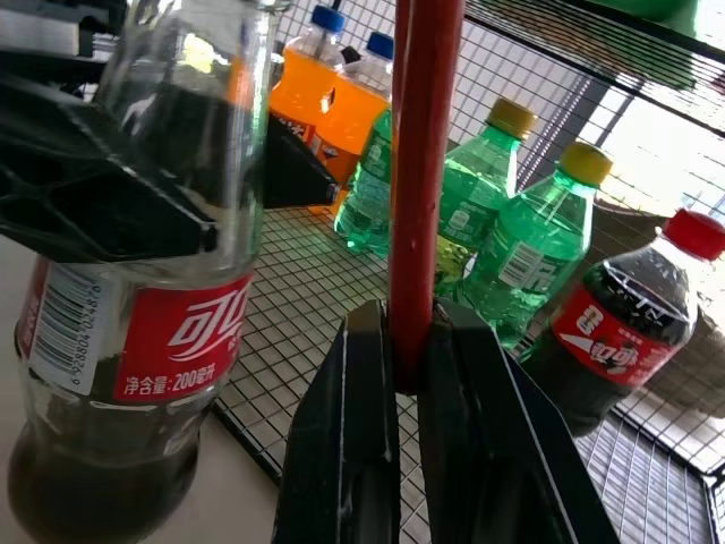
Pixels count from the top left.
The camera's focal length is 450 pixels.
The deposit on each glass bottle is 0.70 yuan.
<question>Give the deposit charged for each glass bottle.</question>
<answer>The deposit is 0.70 yuan per glass bottle.</answer>
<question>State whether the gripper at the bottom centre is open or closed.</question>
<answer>The gripper is closed around a red stick-like object.</answer>
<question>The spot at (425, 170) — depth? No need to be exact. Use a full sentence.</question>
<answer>The spot at (425, 170) sits 69 millimetres from the camera.</answer>
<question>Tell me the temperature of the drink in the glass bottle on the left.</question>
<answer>Can't tell from the photo.</answer>
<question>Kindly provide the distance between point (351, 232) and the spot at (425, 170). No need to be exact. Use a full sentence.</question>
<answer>A straight line from point (351, 232) to the spot at (425, 170) would be 310 millimetres long.</answer>
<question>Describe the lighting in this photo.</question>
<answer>Bright light comes from the background at the right, while the gripper in front looks dark.</answer>
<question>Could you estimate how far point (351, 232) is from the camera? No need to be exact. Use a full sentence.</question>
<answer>The camera depth at point (351, 232) is 378 millimetres.</answer>
